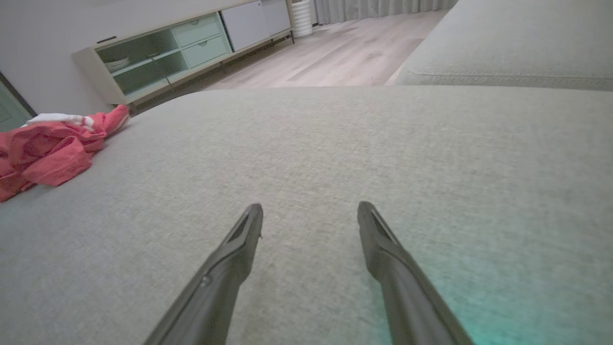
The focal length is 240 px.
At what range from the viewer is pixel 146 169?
21.4 centimetres

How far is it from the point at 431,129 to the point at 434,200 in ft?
0.236

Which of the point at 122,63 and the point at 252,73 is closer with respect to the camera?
the point at 122,63

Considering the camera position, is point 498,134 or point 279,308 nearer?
point 279,308

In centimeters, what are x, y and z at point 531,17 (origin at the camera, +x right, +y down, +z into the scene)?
(40.3, -31.4, 39.5)

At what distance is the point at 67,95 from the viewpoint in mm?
1498

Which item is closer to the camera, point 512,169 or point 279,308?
point 279,308

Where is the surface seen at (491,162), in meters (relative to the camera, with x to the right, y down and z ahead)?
(0.099, -0.016, 0.125)

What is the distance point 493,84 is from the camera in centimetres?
33.9

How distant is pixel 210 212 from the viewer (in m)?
0.147

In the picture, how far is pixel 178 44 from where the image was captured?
5.528 feet

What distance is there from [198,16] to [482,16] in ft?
6.363

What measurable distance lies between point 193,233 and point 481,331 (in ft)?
0.456

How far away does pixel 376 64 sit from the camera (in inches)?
59.61

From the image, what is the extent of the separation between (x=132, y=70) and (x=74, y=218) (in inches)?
77.62

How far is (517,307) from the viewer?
7.5cm

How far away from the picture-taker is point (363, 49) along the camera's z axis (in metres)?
1.876
